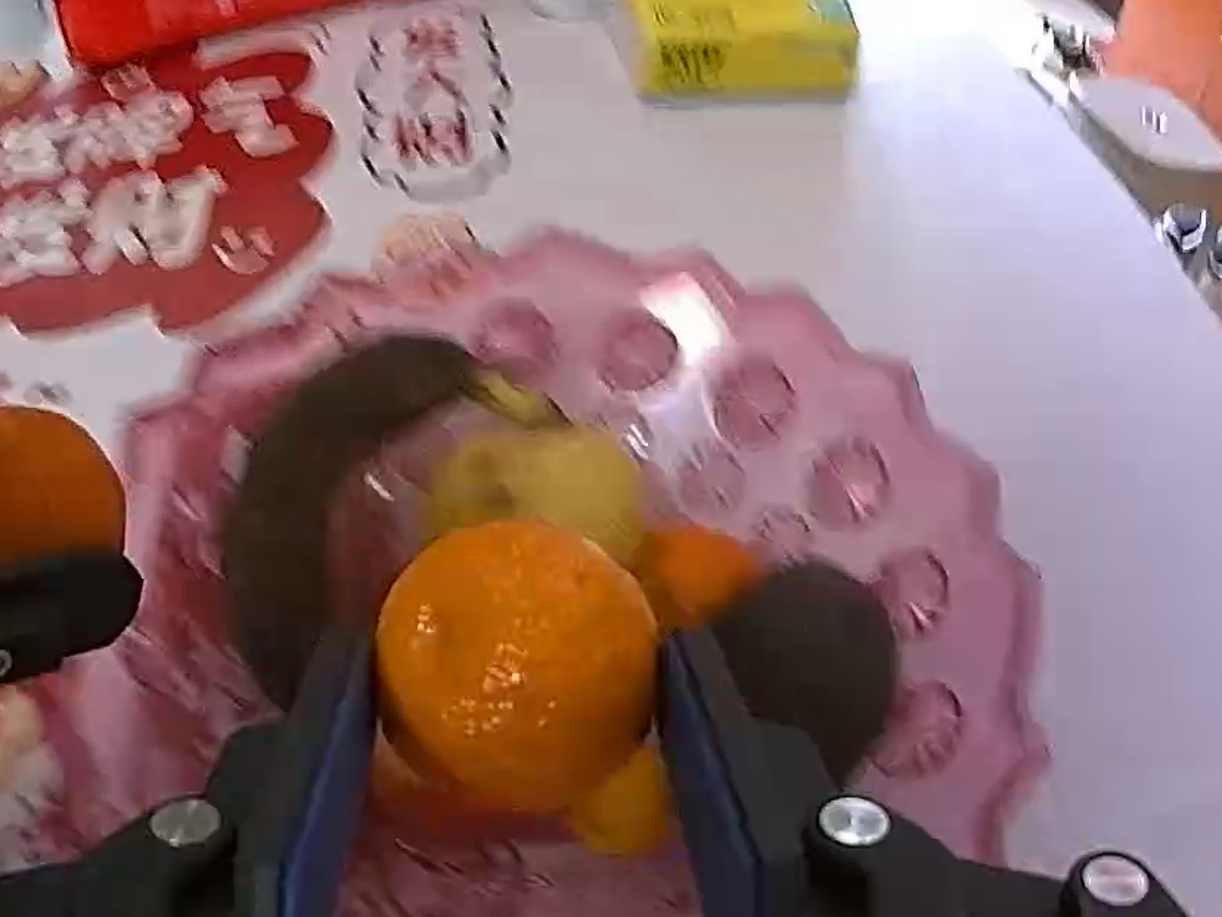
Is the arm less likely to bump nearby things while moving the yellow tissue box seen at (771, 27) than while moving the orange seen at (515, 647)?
No.
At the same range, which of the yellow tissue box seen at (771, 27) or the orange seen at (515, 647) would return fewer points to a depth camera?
The orange.
